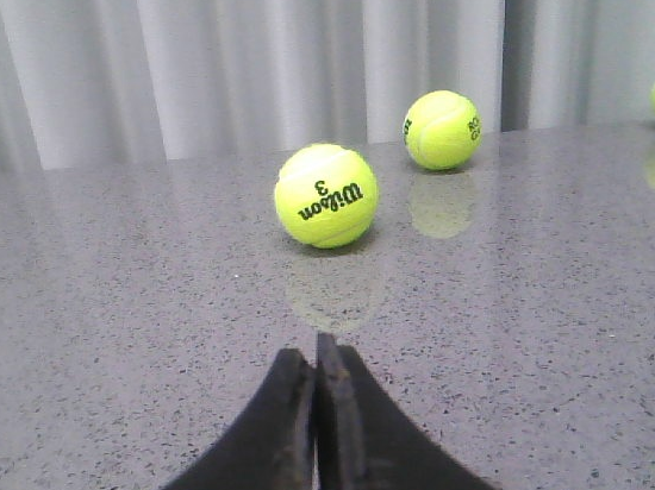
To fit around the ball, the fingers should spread 6.8 cm.
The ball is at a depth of 35.9 cm.
